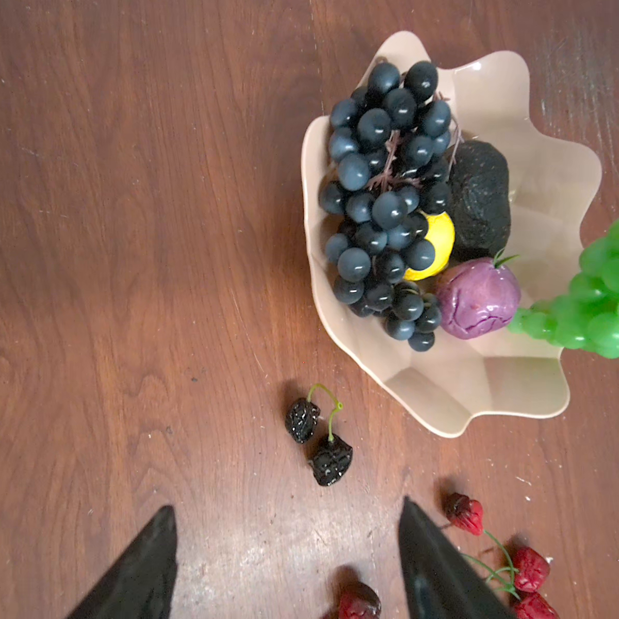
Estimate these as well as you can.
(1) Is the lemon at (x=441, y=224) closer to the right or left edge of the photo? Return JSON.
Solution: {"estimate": "right"}
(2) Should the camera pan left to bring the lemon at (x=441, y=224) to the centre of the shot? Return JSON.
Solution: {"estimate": "no"}
